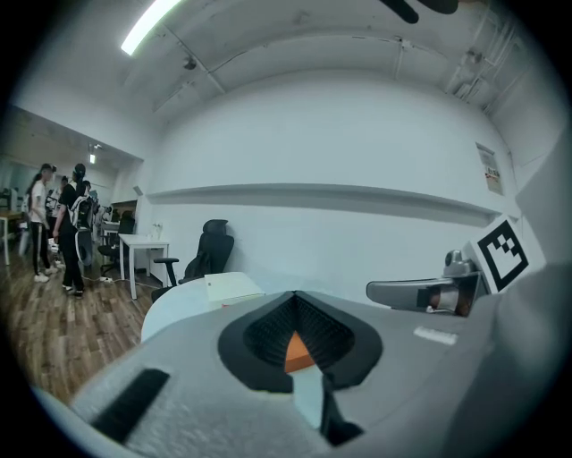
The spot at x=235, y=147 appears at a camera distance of 117 centimetres.
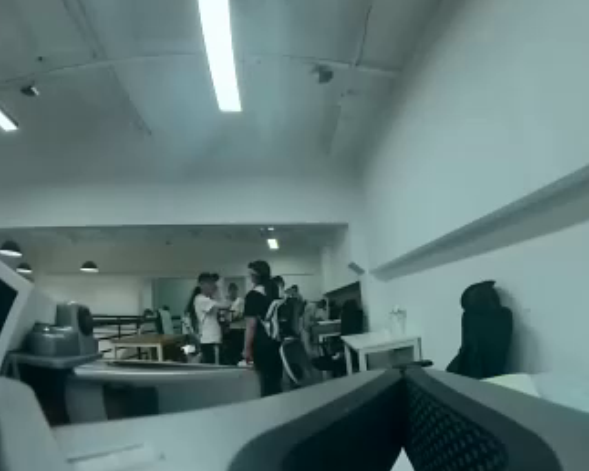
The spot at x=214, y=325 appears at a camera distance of 319 centimetres.
